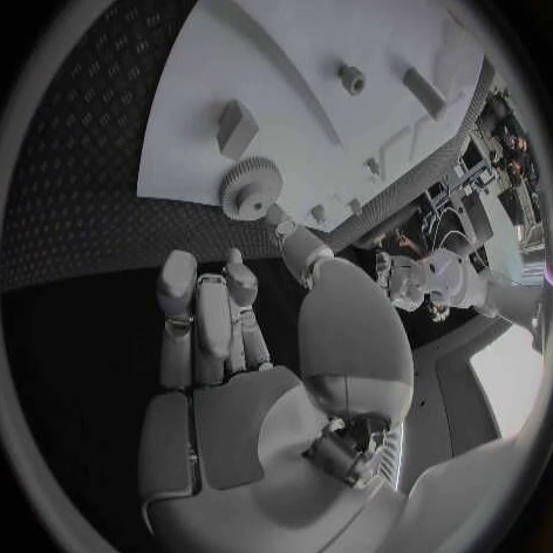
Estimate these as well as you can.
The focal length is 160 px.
| pixel of the gear | (245, 188) |
| the small block at (236, 127) distance from viewpoint (inches) | 2.6 |
| Euclidean distance the surface at (383, 163) to the surface at (292, 102) (inches) | 7.3 |
| depth of the surface at (315, 186) (inches) | 7.6 |
